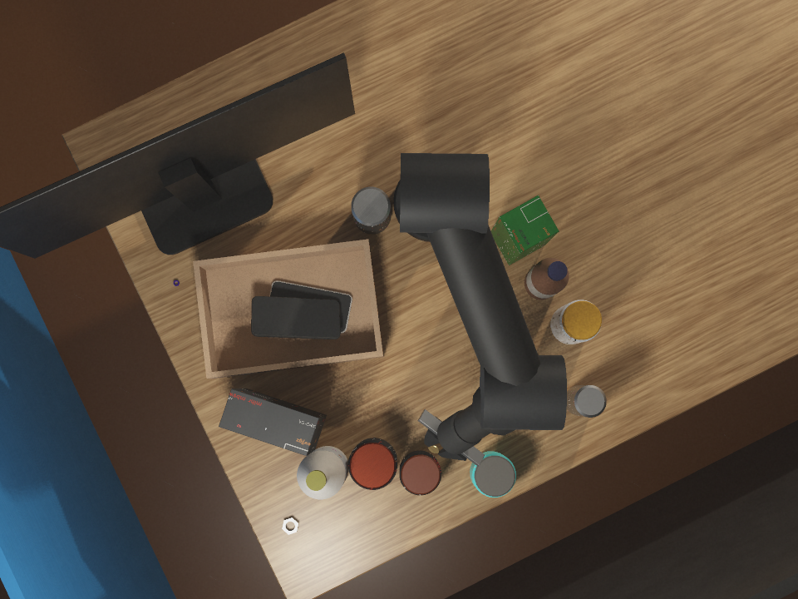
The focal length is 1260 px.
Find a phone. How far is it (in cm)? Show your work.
Pixel: (295, 318)
Edges: (251, 316), (340, 319)
Size in the image = sqrt((340 - 251)^2 + (319 - 316)^2) = 89 px
Actual size: about 15.3 cm
Distance from the camera = focal length * actual size / size in the image = 1260 * 15.3 / 89 = 216.6 cm
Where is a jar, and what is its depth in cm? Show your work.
Pixel: (576, 322)
Edges: (569, 303), (582, 341)
Size in the image = sqrt((582 - 569)^2 + (341 - 303)^2) = 40 px
Actual size: about 6.6 cm
Distance from the camera = focal length * actual size / size in the image = 1260 * 6.6 / 40 = 207.9 cm
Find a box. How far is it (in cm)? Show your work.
Pixel: (524, 230)
Edges: (512, 210), (535, 250)
Size in the image = sqrt((535 - 512)^2 + (250 - 210)^2) = 46 px
Actual size: about 7.6 cm
Distance from the camera = focal length * actual size / size in the image = 1260 * 7.6 / 46 = 208.2 cm
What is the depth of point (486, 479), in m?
2.079
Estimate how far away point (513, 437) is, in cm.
218.2
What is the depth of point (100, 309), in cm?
285.8
